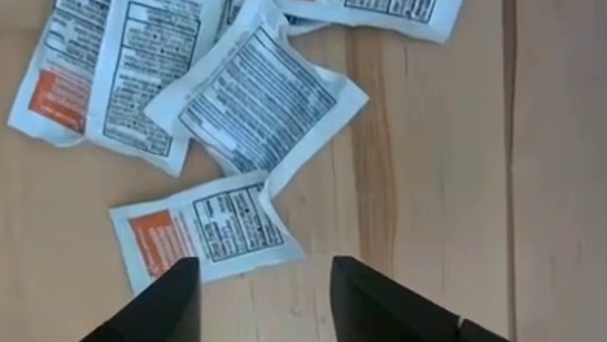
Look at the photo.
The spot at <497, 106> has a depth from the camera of 156 mm.
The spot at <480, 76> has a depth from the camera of 155 mm.
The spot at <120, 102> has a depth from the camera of 151 mm.
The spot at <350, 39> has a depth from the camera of 153 mm.
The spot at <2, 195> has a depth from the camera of 160 mm.
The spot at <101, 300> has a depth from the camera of 166 mm.
